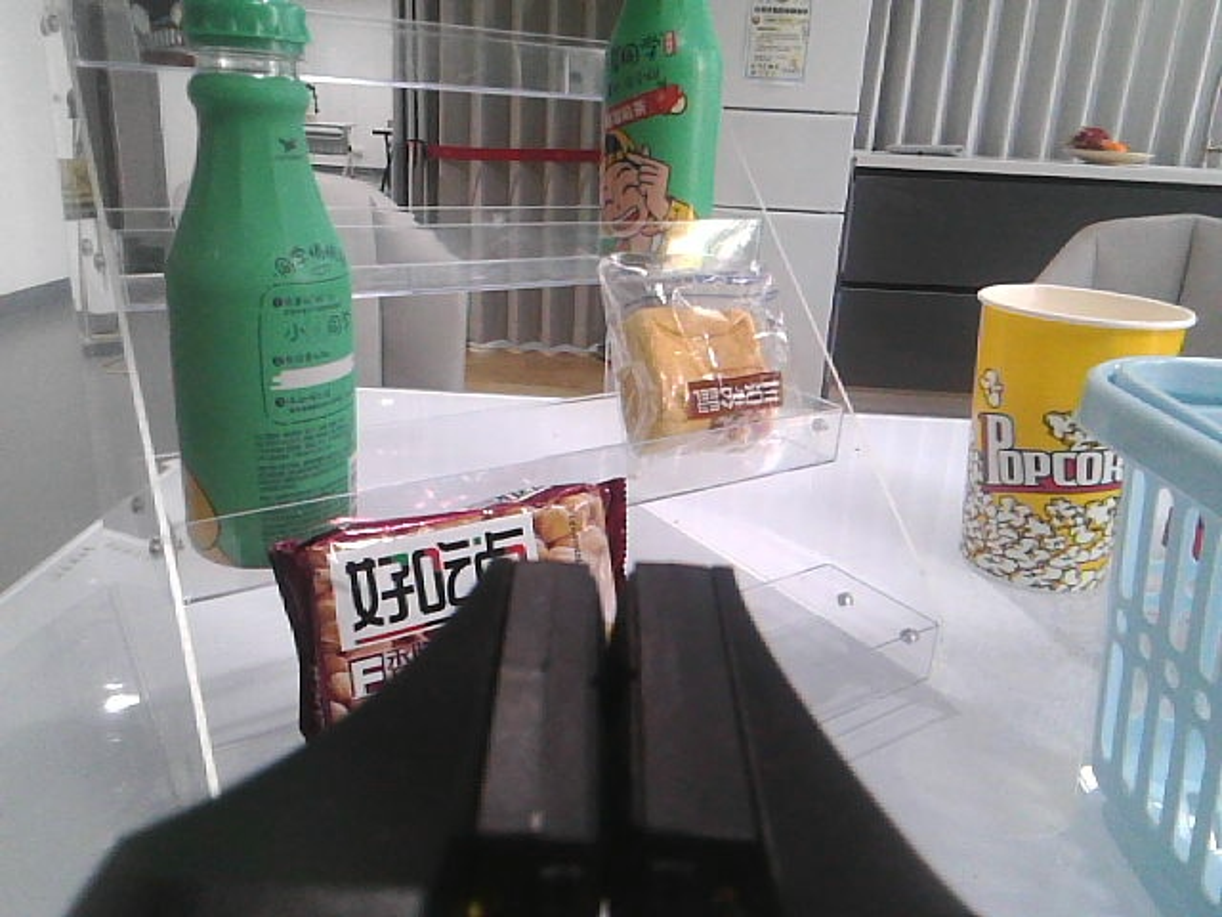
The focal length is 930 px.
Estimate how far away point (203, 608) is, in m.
0.53
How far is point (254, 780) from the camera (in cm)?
6.9
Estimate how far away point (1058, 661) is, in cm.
51.5
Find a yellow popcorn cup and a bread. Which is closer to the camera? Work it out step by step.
Yellow popcorn cup: pixel (1051, 428), depth ≈ 55.4 cm
Bread: pixel (697, 363), depth ≈ 47.4 cm
Depths: 47.4 < 55.4
Answer: bread
